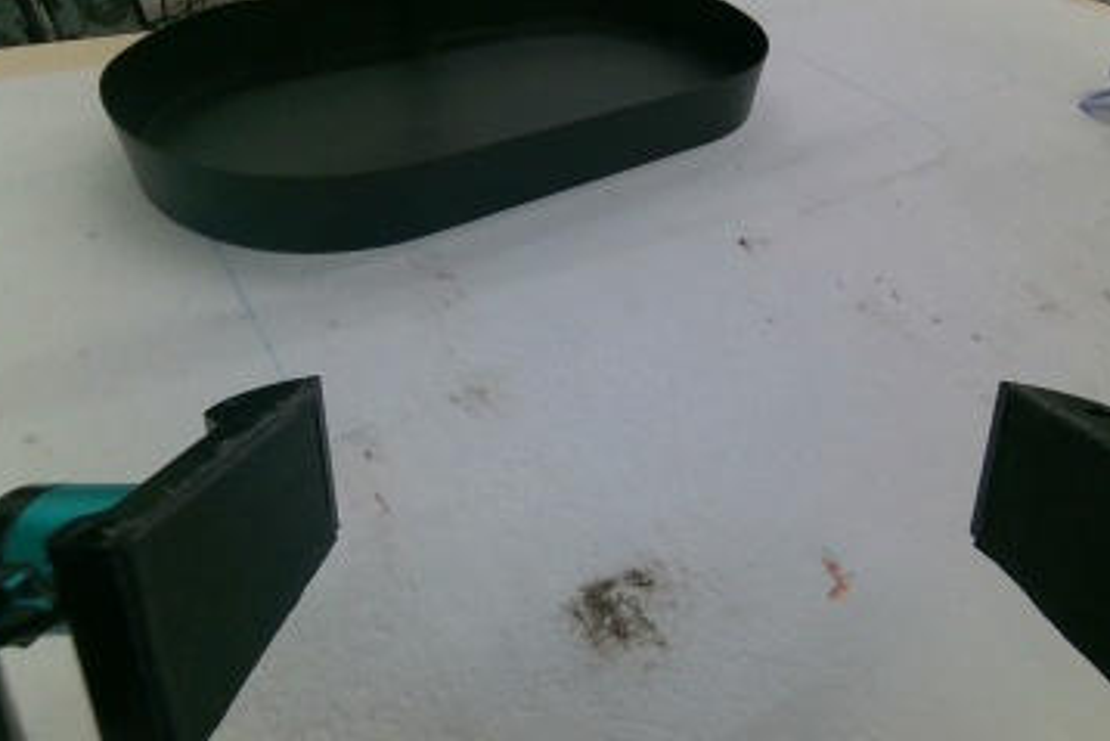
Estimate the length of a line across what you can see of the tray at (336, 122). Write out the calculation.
Actual size ≈ 26.0 cm
Edges: (113, 124), (742, 124)
Size in pixels = 742 − 113 = 629 px
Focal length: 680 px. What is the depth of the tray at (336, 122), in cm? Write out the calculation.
Distance = focal length × actual size / size in pixels = 680 × 26.0 / 629 = 28.1 cm
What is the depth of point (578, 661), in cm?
14.7
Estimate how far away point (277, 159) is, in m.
0.269
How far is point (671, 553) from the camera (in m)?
0.167
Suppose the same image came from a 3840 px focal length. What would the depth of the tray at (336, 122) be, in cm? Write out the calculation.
Distance = focal length × actual size / size in pixels = 3840 × 26.0 / 629 = 158.7 cm
